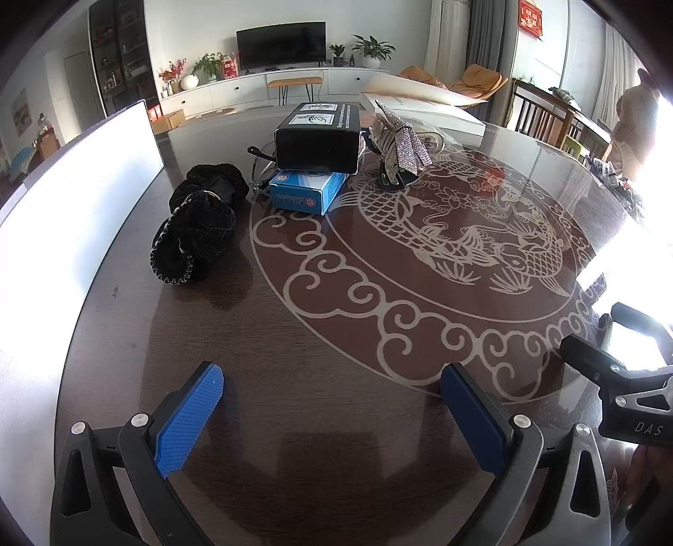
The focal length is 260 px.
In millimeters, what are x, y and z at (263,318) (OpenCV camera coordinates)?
(-35, 14, 132)

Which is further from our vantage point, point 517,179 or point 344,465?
point 517,179

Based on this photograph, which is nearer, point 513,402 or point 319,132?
point 513,402

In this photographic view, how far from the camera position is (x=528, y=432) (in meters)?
0.054

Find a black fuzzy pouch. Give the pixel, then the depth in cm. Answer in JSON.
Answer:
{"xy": [196, 227], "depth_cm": 12.5}

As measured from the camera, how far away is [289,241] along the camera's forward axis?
0.166 m

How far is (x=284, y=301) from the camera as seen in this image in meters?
0.139

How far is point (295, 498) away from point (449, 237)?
18.4 cm

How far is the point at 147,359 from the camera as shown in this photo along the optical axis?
0.380ft

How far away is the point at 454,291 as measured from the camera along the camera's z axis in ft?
0.469

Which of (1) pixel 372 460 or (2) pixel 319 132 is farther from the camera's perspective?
(2) pixel 319 132

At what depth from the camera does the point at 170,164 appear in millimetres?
264

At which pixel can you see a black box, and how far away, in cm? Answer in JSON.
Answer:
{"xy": [318, 141], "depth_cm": 15.1}

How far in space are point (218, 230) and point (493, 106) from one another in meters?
2.664

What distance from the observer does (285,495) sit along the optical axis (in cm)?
8.2

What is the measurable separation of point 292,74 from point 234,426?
106.91 inches

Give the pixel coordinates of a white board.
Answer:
(76, 185)

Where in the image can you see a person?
[637,122]

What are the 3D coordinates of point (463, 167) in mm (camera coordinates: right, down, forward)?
(153, -143, 245)

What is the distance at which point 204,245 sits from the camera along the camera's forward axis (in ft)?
0.412

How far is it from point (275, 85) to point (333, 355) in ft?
8.286

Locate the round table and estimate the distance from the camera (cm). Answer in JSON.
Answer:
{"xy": [337, 345], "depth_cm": 12.4}

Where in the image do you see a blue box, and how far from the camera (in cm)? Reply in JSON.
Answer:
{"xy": [307, 194], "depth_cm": 16.6}
